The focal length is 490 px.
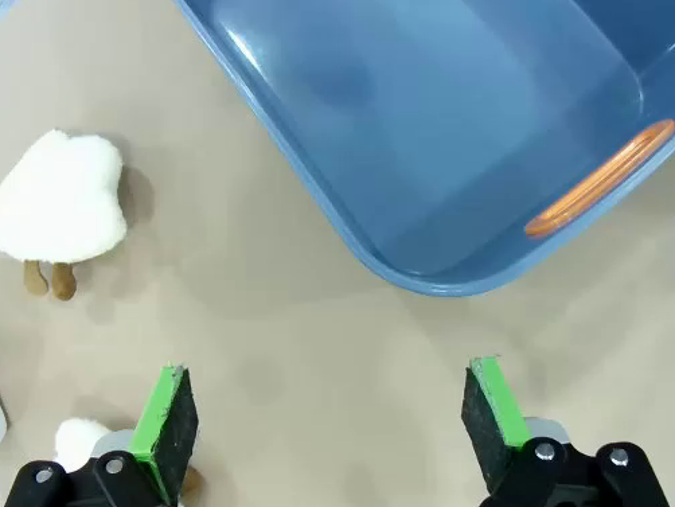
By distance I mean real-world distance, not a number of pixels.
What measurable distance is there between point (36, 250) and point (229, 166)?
12.1cm

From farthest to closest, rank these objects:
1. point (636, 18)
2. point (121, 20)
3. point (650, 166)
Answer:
point (121, 20), point (636, 18), point (650, 166)

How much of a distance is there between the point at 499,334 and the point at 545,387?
39mm

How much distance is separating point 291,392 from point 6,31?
347 millimetres

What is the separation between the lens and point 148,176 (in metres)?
0.27

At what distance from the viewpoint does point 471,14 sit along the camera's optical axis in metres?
0.25

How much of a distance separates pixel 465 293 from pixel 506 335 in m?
0.10

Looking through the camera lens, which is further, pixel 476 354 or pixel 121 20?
pixel 121 20

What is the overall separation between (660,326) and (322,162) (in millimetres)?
210

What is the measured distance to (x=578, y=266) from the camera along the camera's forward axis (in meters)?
0.24

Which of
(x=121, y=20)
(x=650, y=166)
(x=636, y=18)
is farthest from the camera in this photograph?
(x=121, y=20)

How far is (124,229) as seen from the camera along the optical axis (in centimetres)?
25.0

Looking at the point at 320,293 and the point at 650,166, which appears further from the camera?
the point at 320,293

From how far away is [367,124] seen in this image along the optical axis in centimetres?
25.2

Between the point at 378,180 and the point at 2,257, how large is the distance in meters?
0.25

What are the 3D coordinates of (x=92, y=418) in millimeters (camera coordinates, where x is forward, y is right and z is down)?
(257, -147, 100)

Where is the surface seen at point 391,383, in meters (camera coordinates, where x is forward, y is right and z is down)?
(0.243, 0.028, 0.067)

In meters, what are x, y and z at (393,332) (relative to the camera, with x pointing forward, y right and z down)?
(0.245, 0.028, 0.040)

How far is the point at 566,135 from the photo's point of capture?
0.24m

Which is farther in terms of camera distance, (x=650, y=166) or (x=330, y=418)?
(x=330, y=418)

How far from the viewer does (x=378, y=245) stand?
24.4 cm

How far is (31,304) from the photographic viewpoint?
10.52 inches

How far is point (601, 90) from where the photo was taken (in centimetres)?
24.1
